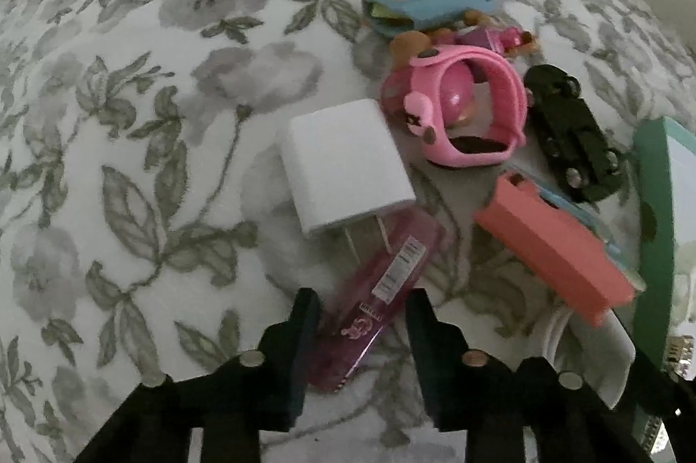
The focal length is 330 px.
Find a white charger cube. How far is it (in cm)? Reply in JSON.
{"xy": [347, 174], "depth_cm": 11.4}
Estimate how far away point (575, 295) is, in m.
0.100
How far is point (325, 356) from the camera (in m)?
0.115
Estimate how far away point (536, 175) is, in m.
0.148
